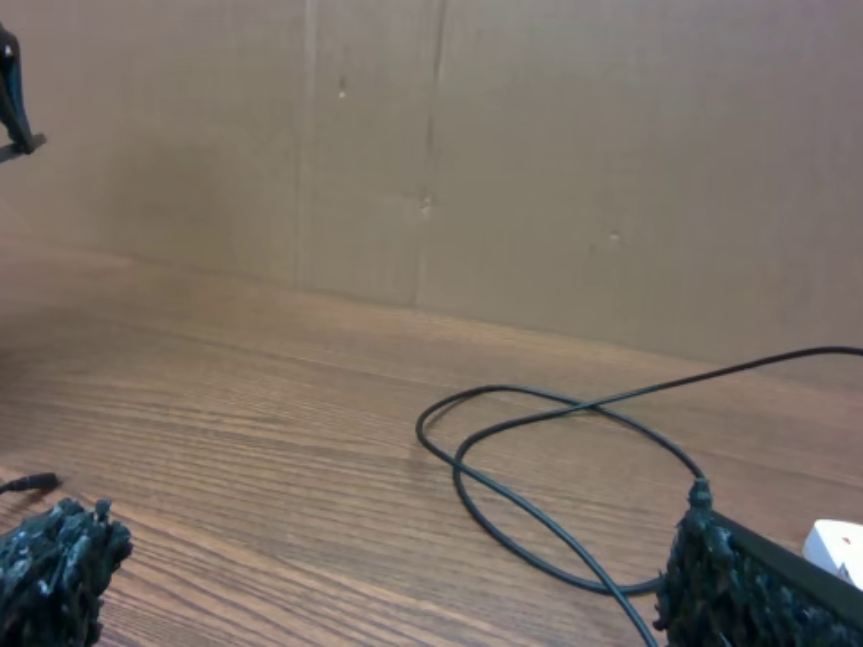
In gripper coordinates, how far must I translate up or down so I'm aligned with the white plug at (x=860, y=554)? down by 18.0 cm
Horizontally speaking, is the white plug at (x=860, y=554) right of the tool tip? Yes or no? yes
